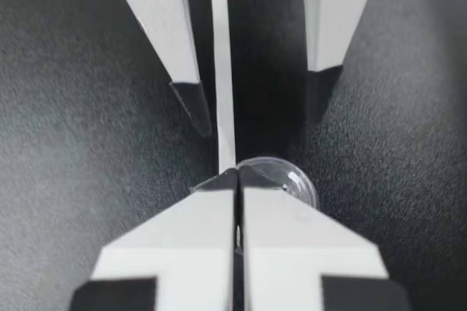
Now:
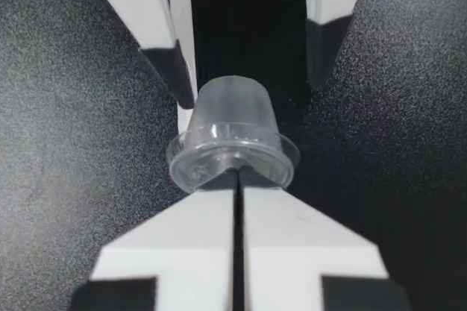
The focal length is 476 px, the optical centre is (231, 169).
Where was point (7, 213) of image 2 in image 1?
[79, 275]
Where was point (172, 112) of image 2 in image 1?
hidden
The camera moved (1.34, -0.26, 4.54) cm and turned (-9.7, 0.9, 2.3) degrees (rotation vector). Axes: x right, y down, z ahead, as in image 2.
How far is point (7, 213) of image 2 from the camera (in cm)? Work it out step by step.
Match in image 1: (79, 275)
Lens distortion: small
Without the rotation = (79, 275) rotated by (9.7, -0.9, -2.3) degrees = (77, 199)
Parallax in x = 77 - 7 = 70 px
Pixels from centre = 77 - 231 = -154 px
Depth = (focal length * move right - pixels from centre * move ahead) / parallax = (476 * 1.34 - (-154) * 4.54) / 70 = (637.84 - (-699.16)) / 70 = 1337 / 70 = 19.1 cm
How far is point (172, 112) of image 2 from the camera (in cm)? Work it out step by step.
Match in image 1: hidden, so can't triangulate
Depth ≈ 19.4 cm
